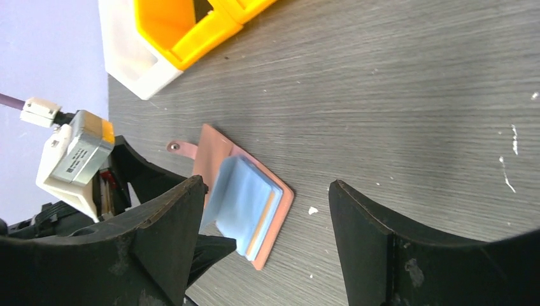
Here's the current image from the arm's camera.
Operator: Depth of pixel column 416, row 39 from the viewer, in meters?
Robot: about 0.188 m
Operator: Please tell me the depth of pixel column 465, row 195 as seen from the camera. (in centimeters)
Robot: about 17.2 cm
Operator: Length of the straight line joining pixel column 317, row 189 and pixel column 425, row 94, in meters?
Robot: about 0.115 m
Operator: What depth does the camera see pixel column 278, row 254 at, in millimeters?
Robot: about 285 mm
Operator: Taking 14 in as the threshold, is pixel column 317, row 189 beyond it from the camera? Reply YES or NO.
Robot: NO
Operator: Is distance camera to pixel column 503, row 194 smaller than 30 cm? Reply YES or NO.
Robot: YES
